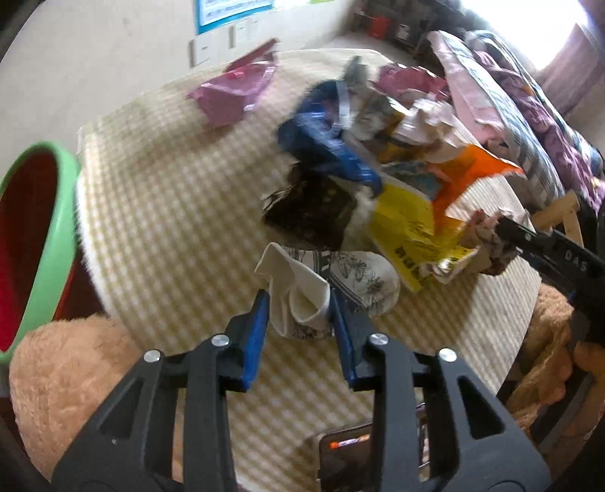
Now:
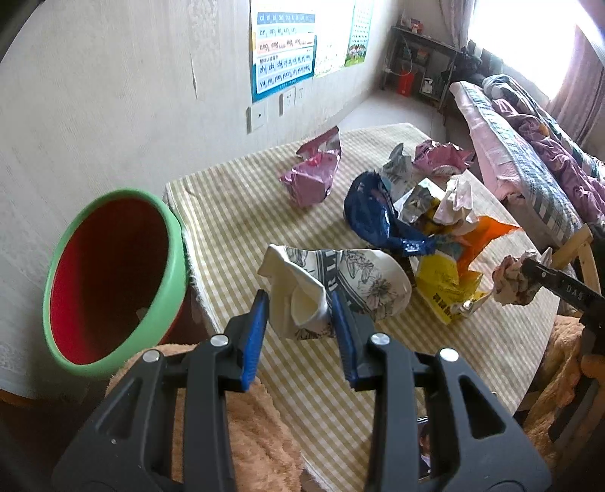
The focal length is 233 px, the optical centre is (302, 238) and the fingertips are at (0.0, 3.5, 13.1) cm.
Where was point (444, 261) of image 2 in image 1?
[414, 200]
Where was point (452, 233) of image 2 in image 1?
[425, 160]
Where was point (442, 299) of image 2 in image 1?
[409, 254]
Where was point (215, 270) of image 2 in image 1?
[107, 221]
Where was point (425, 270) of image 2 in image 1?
[384, 210]
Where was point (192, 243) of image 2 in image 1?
[84, 190]
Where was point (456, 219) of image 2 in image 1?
[432, 138]
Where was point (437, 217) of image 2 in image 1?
[403, 133]
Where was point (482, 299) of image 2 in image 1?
[466, 258]
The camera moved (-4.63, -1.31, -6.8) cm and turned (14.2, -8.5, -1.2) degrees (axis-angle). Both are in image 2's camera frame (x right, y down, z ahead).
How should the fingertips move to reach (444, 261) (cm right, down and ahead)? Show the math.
In image 1: (414, 200)
Lens distortion: too large to triangulate
Estimated depth ≈ 20.0 cm
Right of the camera ≈ 14.2 cm
Down from the camera ≈ 2.2 cm
From the fingertips = (right, down, depth) − fingertips = (14.2, 2.2, 20.0) − (0.0, 3.5, 13.1) = (14.2, -1.3, 6.9) cm
Between the fingers? no
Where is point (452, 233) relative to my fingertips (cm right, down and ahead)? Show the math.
In image 1: (425, 160)
Lens distortion: too large to triangulate
Estimated depth ≈ 19.7 cm
Right of the camera ≈ 15.0 cm
Down from the camera ≈ -0.5 cm
From the fingertips = (right, down, depth) − fingertips = (15.0, -0.5, 19.7) − (0.0, 3.5, 13.1) = (15.0, -4.0, 6.6) cm
Between the fingers? no
